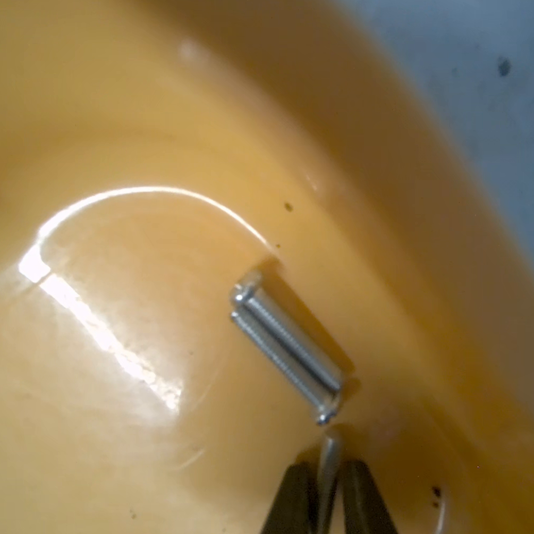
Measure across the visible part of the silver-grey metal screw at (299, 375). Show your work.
Physical size: about 3.2 cm
Edges: (248, 313), (333, 416)
Apparent size = sqrt((333 - 248)^2 + (416 - 313)^2) = 134 px
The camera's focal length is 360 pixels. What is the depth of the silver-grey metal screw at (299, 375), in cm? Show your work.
Distance from the camera = focal length * physical size / apparent size = 360 * 3.2 / 134 = 8.6 cm
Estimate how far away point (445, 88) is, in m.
0.082
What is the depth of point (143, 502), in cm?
9.0
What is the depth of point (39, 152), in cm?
7.1
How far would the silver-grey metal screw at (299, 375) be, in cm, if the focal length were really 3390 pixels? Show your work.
Distance from the camera = focal length * physical size / apparent size = 3390 * 3.2 / 134 = 81.0 cm
